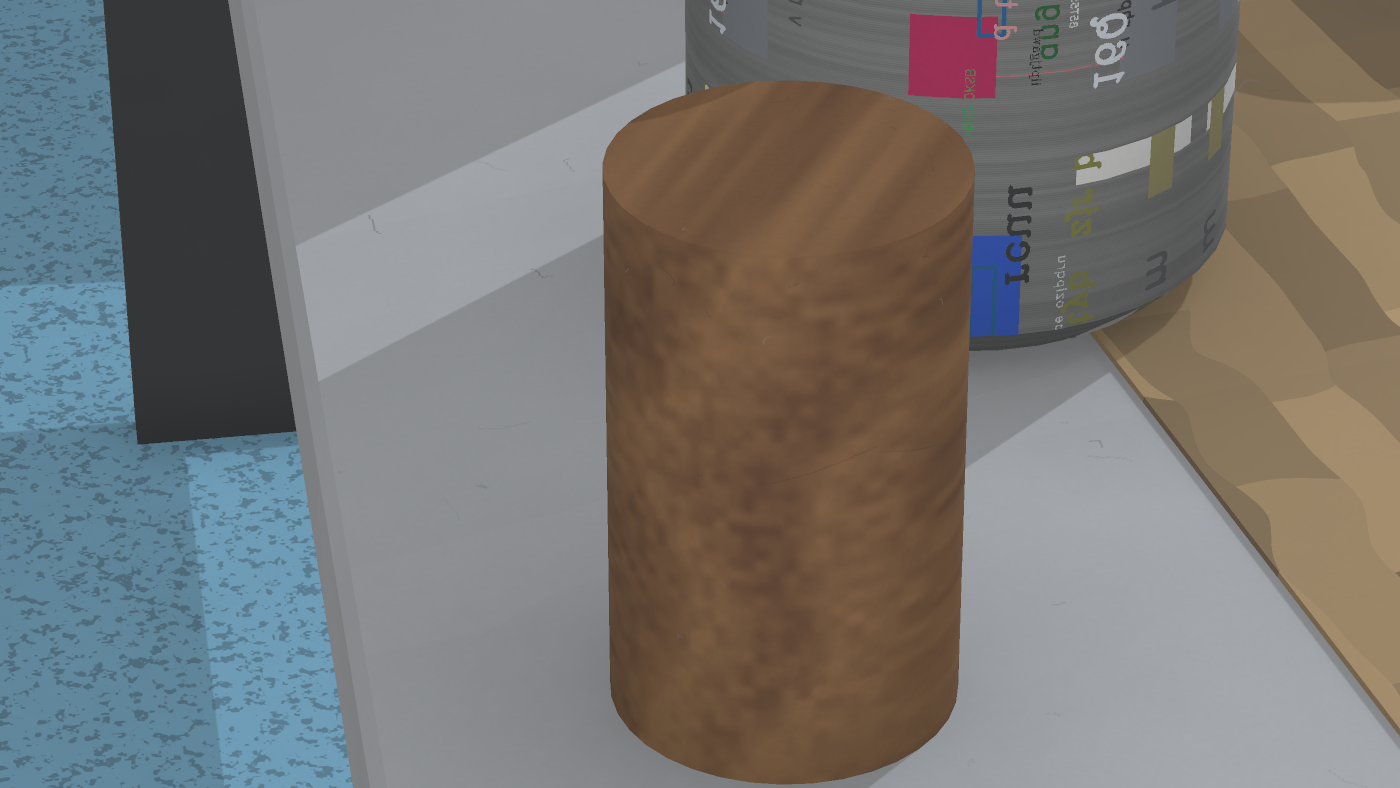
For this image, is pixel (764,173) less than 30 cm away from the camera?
no
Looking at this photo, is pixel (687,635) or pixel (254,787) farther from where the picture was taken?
pixel (254,787)
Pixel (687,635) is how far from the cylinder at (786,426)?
3.6 cm
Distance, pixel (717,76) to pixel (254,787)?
116.6 cm
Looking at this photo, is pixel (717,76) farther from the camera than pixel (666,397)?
yes
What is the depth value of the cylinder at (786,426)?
56.1 cm
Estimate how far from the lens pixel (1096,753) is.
59.4 cm
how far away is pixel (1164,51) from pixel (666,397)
12.7 cm
